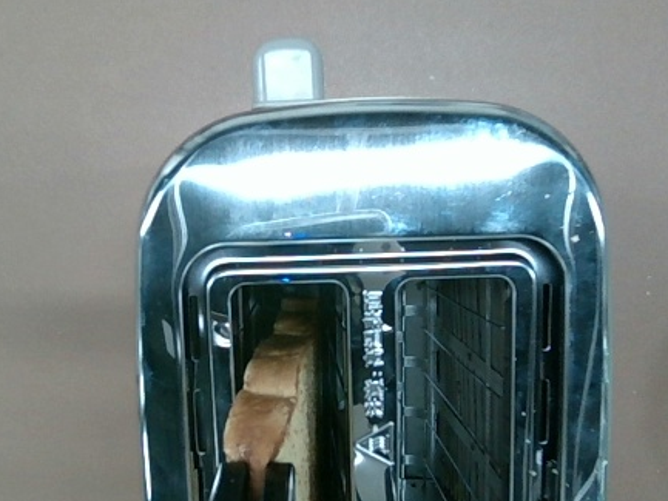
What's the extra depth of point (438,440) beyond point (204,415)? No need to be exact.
4 inches

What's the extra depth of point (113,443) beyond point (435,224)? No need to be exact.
7 inches

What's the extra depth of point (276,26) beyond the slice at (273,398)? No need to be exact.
7 inches

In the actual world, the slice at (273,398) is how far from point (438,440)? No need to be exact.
6 inches

